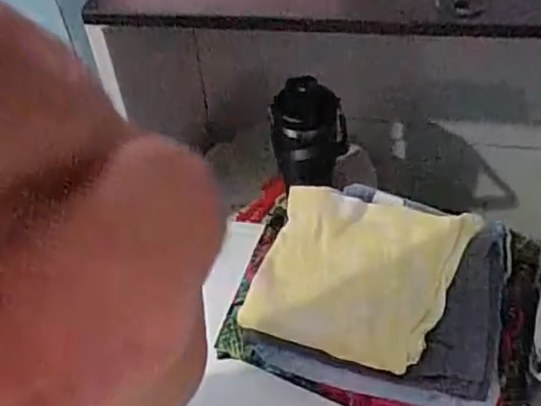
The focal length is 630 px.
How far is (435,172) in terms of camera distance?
1212 millimetres

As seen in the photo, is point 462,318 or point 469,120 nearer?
point 462,318

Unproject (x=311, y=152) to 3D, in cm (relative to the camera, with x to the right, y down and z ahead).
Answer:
(5.6, -6.8, 85.6)

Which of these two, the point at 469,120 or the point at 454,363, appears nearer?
the point at 454,363

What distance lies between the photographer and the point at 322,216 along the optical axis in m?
0.621

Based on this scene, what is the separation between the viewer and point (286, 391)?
0.596m

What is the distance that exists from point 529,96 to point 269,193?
45.0cm

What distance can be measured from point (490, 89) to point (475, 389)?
61.3 cm

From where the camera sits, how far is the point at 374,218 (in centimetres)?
61.7

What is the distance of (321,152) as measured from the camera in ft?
2.763

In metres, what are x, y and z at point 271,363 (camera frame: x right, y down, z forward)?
(0.001, 0.150, 0.590)

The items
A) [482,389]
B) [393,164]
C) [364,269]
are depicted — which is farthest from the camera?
[393,164]

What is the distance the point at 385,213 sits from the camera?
2.034ft

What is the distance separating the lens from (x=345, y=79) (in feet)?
3.393

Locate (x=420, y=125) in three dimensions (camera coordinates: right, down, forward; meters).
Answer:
(0.266, -0.137, 1.109)

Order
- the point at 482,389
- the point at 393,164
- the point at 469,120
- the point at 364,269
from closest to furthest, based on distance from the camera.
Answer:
the point at 482,389
the point at 364,269
the point at 469,120
the point at 393,164

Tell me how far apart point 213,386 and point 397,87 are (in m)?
0.605

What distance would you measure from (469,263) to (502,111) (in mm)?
539

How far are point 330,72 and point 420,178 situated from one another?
13.02 inches

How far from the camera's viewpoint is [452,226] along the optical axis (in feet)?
1.974

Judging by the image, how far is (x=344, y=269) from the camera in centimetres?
58.4

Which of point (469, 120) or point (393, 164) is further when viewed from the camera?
point (393, 164)

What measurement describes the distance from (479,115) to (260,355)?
664 millimetres
